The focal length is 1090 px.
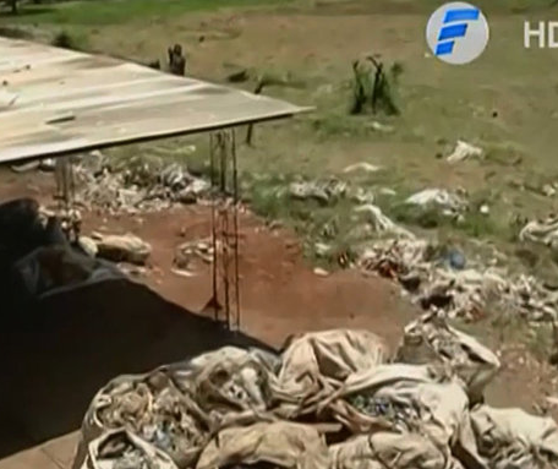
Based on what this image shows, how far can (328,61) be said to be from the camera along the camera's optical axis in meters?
16.6

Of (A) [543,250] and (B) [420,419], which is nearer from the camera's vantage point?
(B) [420,419]

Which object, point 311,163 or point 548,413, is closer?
point 548,413

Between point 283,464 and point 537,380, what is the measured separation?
220 cm

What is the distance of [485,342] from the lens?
657 centimetres

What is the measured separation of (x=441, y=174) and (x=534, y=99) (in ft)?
12.9

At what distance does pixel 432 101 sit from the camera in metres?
13.5

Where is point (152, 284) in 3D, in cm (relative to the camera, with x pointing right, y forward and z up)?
(-89, 770, -35)

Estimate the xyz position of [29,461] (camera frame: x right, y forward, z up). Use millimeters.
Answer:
(-1211, 5304, -1101)

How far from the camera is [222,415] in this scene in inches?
191

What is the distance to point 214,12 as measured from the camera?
73.3 feet

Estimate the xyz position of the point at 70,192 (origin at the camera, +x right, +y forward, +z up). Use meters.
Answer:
(-1.85, 9.73, 0.37)

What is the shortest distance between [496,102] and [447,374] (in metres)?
8.97

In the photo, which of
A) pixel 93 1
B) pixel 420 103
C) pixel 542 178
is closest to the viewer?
pixel 542 178

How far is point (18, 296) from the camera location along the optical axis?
7.35 m

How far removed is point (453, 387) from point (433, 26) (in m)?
15.1

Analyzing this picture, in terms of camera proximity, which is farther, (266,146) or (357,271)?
(266,146)

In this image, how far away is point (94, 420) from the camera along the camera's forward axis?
4.81 m

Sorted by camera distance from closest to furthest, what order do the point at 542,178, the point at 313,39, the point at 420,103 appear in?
the point at 542,178 < the point at 420,103 < the point at 313,39

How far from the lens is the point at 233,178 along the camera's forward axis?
9.88 m

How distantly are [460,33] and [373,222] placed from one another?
1121cm

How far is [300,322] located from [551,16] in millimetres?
15043

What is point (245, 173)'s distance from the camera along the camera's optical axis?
34.1 feet
